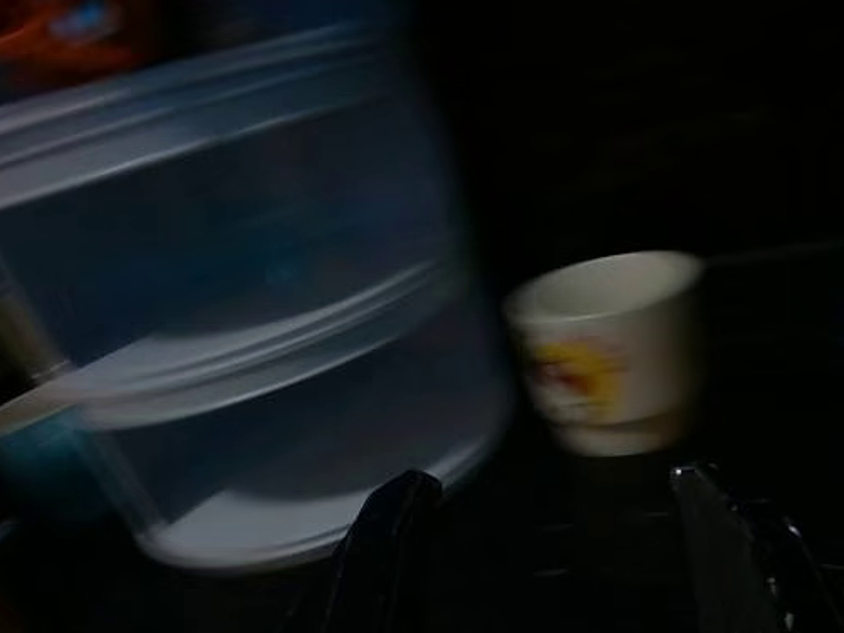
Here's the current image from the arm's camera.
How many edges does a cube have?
Twelve edges
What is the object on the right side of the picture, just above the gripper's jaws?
It is a small white cup with a yellow and red design on it.
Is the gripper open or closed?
The gripper is open, with a gap between its two jaws.
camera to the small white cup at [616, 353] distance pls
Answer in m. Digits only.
0.334
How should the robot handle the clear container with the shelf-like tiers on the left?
Move slowly around it and avoid bumping it, since it could tip or shift if knocked.
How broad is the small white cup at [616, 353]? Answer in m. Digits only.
0.090
